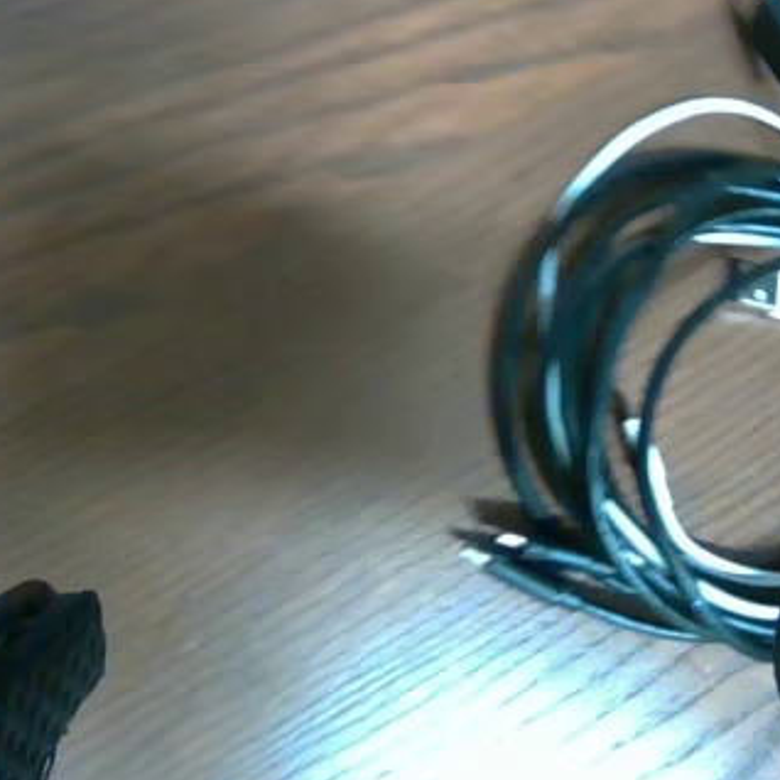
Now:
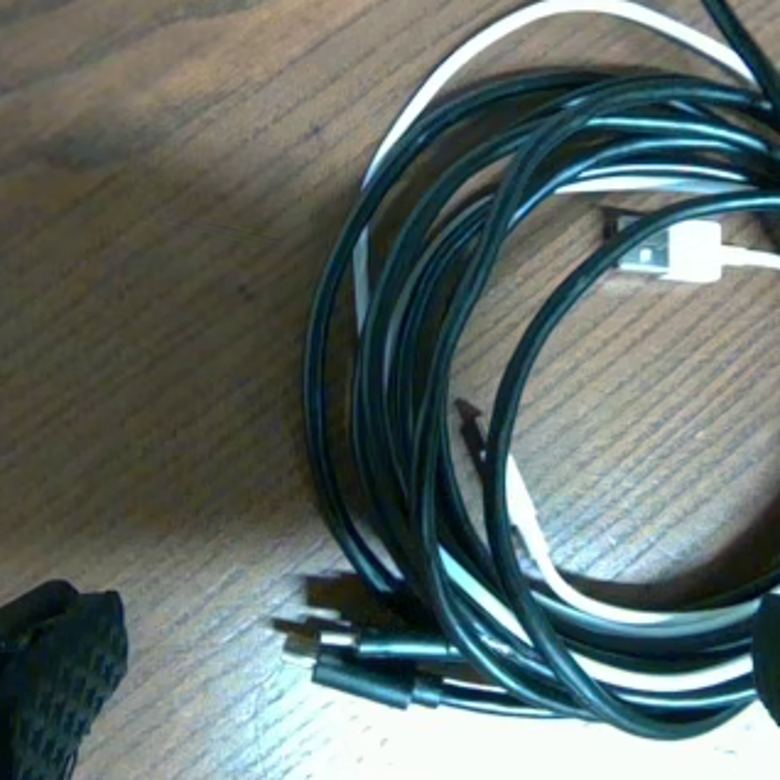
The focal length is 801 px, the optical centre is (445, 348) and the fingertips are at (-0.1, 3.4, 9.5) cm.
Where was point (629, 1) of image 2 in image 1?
[764, 108]
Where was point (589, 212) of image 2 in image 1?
[718, 258]
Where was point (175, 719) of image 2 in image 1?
[376, 591]
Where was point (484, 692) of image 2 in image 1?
[617, 605]
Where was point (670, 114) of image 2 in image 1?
out of view
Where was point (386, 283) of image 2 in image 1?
[569, 289]
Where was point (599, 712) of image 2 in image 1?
[719, 634]
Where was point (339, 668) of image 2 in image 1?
[509, 565]
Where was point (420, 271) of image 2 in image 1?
[594, 283]
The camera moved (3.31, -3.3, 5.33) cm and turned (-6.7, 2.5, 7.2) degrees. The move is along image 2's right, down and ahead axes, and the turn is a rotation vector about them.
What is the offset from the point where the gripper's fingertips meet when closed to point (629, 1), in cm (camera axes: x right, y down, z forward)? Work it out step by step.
Same point in image 1: (764, 108)
Lens distortion: small
Without the rotation = (764, 108) rotated by (6.7, -2.5, -7.2) degrees = (699, -31)
Disparity in x = 699 - 629 = 70 px
Pixels from centre = 699 - 445 = 254 px
Depth = (focal length × move right - pixels from centre × move ahead) / disparity = (801 × 3.31 - 254 × 5.33) / 70 = (2651.31 - 1353.82) / 70 = 1297.49 / 70 = 18.5 cm
Right of the camera = (x - centre x) × depth / focal length = (629 - 445) × 18.5 / 801 = 4.2 cm
Down from the camera = (y - centre y) × depth / focal length = (1 - 348) × 18.5 / 801 = -8.0 cm
From the fingertips = (right, down, depth) - fingertips = (4.2, -8.0, 18.5) - (-0.1, 3.4, 9.5) = (4.3, -11.4, 9.0) cm
If I closed now, would that point be between the fingertips? no
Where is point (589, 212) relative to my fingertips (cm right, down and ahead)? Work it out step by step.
Same point in image 1: (718, 258)
Lens distortion: small
Without the rotation = (718, 258) rotated by (6.7, -2.5, -7.2) degrees = (666, 132)
Disparity in y = 132 - 212 = -80 px
Pixels from centre = 132 - 348 = -216 px
Depth = (focal length × move down - pixels from centre × move ahead) / disparity = (801 × (-3.3) - (-216) × 5.33) / (-80) = (-2643.3 - (-1151.28)) / (-80) = -1492.02 / (-80) = 18.7 cm
Right of the camera = (x - centre x) × depth / focal length = (589 - 445) × 18.7 / 801 = 3.4 cm
Down from the camera = (y - centre y) × depth / focal length = (212 - 348) × 18.7 / 801 = -3.2 cm
From the fingertips = (right, down, depth) - fingertips = (3.4, -3.2, 18.7) - (-0.1, 3.4, 9.5) = (3.5, -6.6, 9.2) cm
If I closed now, would that point be between the fingertips? no
